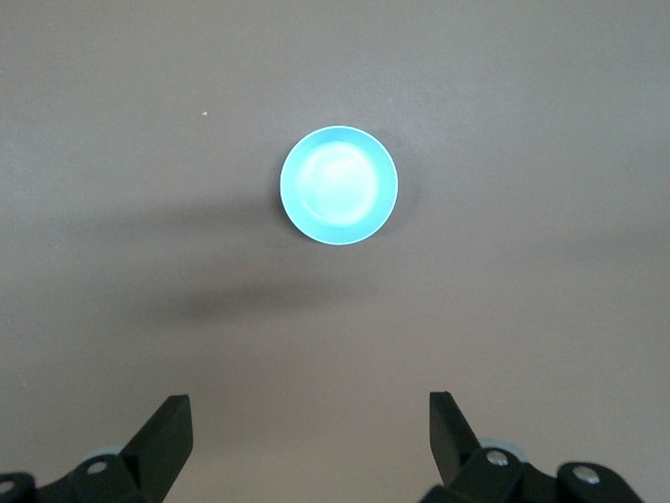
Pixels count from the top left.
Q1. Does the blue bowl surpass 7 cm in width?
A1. Yep

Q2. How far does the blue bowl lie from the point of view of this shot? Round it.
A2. 45 cm

